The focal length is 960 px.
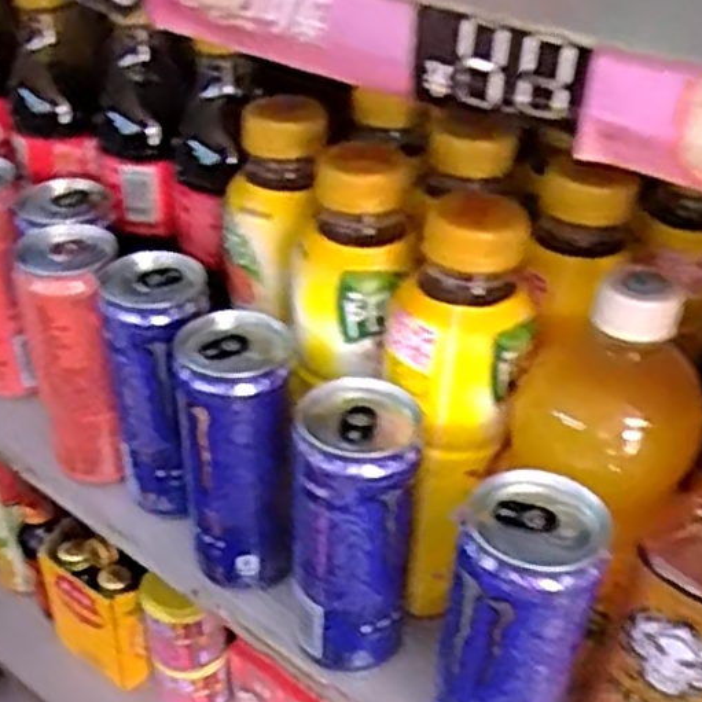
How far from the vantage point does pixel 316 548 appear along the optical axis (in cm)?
42.3

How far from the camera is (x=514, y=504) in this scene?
0.368 metres

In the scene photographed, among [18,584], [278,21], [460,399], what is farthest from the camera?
[18,584]

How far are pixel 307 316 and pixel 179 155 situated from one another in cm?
15.6

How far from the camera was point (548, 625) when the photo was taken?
352 mm

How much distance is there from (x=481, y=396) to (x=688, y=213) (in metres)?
0.144

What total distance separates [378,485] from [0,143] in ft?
1.335

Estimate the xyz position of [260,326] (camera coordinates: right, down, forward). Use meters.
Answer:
(-0.044, -0.010, 0.470)

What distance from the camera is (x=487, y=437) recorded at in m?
0.432

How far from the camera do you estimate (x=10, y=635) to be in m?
1.177

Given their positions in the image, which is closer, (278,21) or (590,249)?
(278,21)

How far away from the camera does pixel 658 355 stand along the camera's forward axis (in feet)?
1.256

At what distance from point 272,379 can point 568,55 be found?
21.9cm

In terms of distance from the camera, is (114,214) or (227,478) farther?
(114,214)

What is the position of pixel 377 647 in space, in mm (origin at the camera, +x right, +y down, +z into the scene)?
(13, 147, 457)

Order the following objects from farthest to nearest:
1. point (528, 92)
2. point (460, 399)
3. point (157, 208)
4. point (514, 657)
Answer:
point (157, 208) > point (460, 399) > point (514, 657) > point (528, 92)

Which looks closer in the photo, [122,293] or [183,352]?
[183,352]

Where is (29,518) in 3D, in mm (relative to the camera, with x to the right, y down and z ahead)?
(-285, 149, 823)

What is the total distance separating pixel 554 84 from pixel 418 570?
0.907 feet

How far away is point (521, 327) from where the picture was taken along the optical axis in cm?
41.0

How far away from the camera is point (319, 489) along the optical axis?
1.307 ft

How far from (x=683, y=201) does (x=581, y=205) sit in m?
0.069

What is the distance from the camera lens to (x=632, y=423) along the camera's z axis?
0.385m
